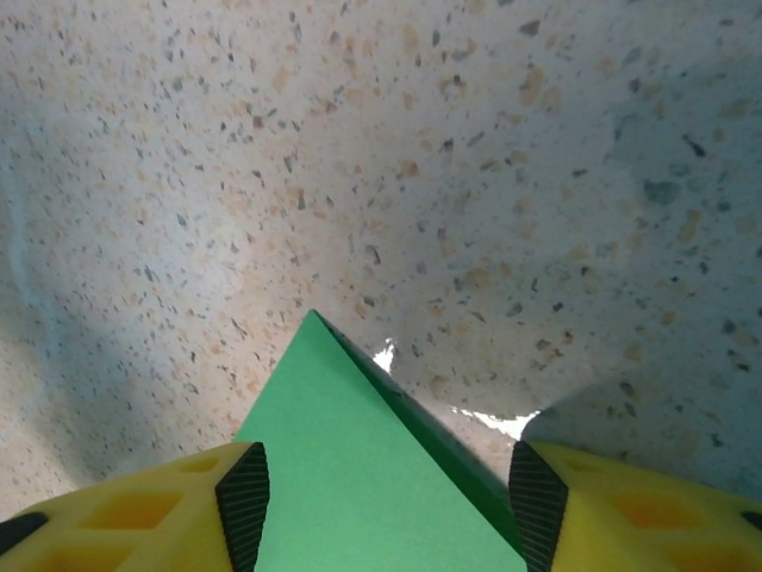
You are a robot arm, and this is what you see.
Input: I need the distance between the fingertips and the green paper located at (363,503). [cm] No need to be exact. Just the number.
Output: 3
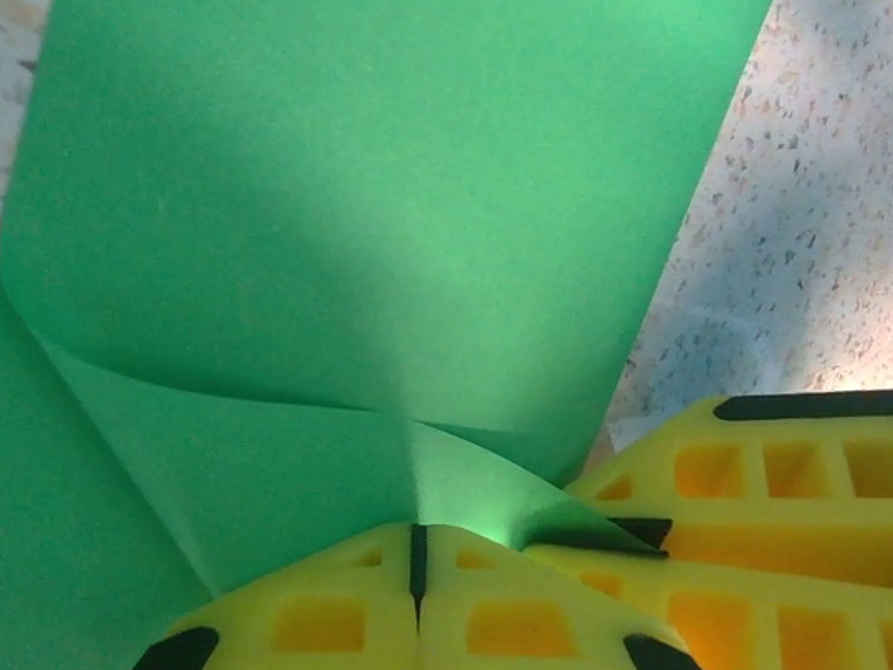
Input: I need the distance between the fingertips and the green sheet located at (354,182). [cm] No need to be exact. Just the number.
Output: 5
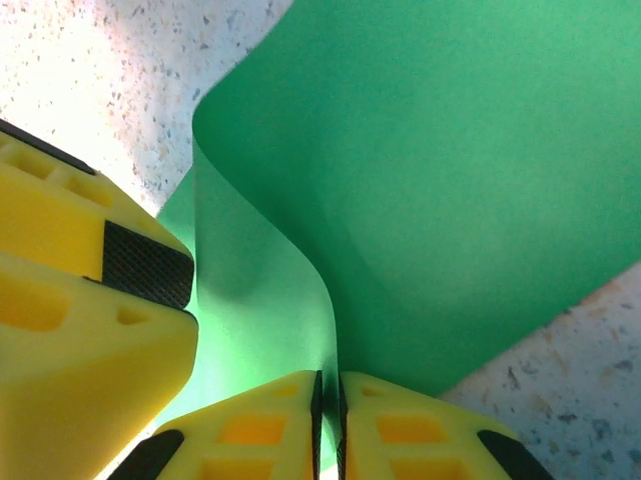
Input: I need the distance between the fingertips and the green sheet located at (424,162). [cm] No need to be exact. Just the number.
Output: 6
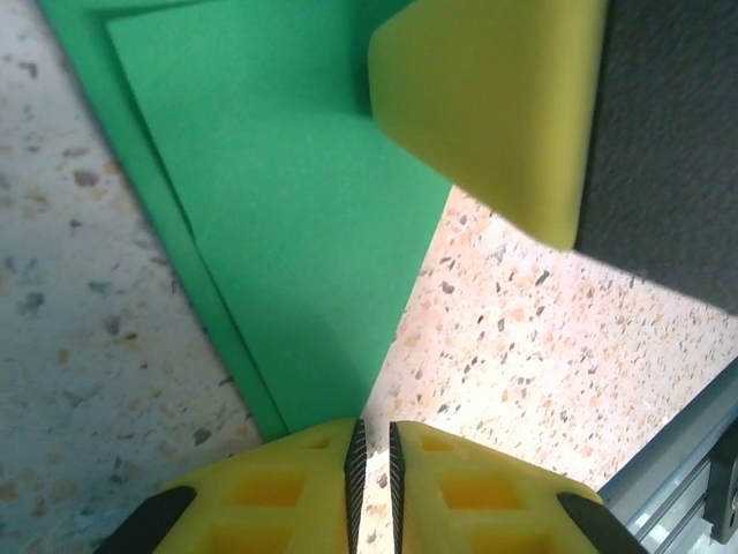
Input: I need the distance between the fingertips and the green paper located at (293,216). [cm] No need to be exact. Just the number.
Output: 5
